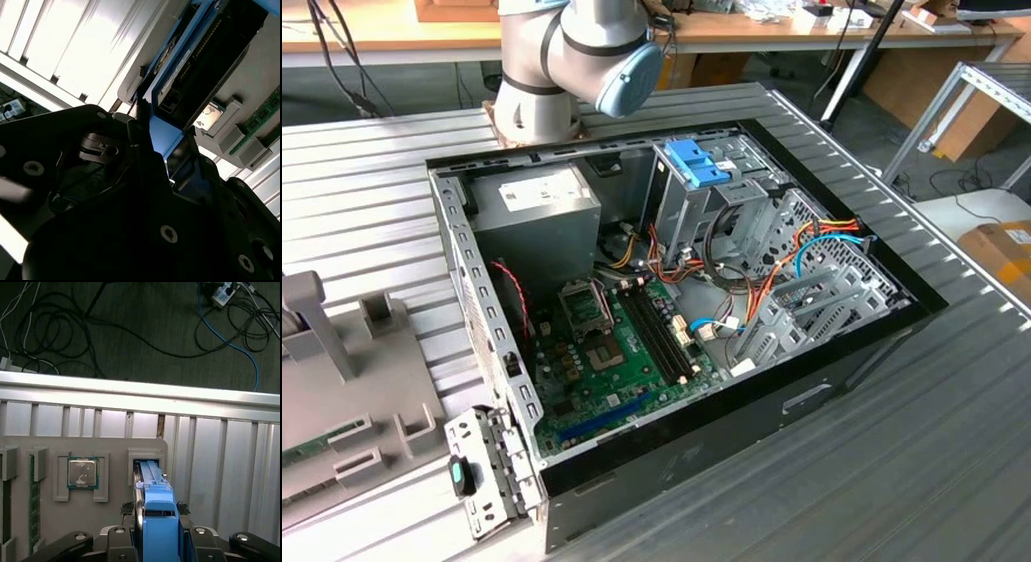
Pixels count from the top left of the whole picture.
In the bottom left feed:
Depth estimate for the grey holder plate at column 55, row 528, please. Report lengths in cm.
28.0 centimeters
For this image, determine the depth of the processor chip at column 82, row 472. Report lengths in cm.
26.8 centimeters
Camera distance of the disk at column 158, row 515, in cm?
13.1 centimeters
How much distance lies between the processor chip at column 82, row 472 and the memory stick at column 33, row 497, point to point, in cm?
6.3 centimeters
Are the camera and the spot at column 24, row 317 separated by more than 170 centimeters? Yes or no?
No
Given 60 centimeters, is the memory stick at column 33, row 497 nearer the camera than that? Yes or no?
Yes
